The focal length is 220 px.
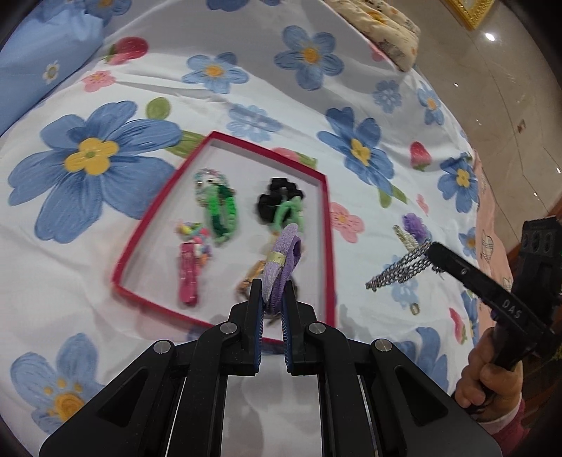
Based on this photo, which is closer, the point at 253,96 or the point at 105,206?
the point at 105,206

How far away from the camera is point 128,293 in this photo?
14.5 cm

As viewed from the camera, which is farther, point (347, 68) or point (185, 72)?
point (347, 68)

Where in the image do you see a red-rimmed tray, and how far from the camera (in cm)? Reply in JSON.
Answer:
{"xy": [224, 138], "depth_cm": 33.6}

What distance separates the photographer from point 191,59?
13.77 inches

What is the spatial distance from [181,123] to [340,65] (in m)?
0.42

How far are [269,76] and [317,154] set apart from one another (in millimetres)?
226

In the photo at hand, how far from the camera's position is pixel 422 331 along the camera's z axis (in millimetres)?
249

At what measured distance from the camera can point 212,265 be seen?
218 millimetres

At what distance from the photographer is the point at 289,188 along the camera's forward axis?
0.32 m

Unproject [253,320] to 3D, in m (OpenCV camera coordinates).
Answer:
(-0.007, 0.037, 0.085)

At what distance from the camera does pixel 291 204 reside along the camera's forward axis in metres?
0.28

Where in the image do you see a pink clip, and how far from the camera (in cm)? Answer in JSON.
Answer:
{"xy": [188, 272], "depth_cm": 18.9}

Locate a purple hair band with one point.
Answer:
[284, 251]

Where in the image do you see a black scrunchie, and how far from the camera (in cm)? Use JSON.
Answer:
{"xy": [277, 196], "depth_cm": 28.6}

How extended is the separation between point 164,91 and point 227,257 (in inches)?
14.06

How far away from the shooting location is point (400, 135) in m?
0.56

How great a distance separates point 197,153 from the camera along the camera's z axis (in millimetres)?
293

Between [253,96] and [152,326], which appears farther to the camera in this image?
[253,96]

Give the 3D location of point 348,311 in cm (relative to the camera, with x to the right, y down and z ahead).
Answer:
(9.8, 10.1, 24.8)

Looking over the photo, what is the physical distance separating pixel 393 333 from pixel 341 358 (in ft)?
0.87
